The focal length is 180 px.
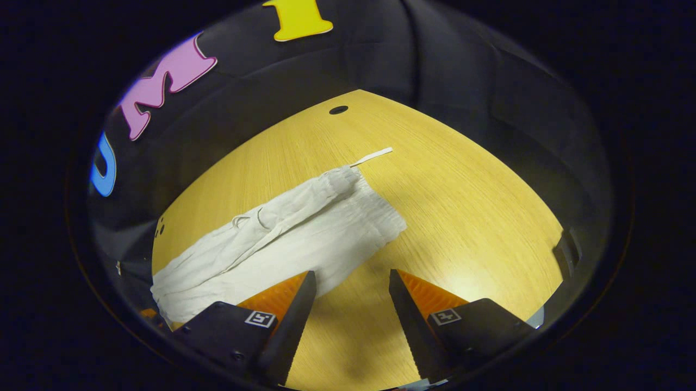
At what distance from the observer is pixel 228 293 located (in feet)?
0.587

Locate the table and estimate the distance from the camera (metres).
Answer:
(462, 217), 0.181 metres

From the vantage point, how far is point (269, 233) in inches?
8.70

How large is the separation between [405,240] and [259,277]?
0.650 feet

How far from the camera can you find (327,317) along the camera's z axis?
149 mm

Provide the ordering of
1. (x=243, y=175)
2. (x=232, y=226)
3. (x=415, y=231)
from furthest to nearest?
(x=243, y=175)
(x=232, y=226)
(x=415, y=231)

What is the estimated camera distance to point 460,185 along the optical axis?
0.683 ft

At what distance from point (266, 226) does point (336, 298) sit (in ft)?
0.475

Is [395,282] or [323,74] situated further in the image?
[323,74]

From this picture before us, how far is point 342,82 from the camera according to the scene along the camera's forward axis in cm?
48.2

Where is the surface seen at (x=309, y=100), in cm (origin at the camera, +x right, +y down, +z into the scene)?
(-13.5, -38.8, 49.4)

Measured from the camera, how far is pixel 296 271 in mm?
188

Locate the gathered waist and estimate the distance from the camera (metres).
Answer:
(359,212), 0.222 metres

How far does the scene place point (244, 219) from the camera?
0.879ft

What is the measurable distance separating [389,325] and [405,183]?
0.205 meters

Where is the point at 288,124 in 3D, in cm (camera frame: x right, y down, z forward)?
(-19.4, -27.3, 48.4)

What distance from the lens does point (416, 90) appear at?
52.0cm

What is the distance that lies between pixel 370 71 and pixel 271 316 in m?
0.742

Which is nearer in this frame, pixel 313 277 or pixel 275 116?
pixel 313 277
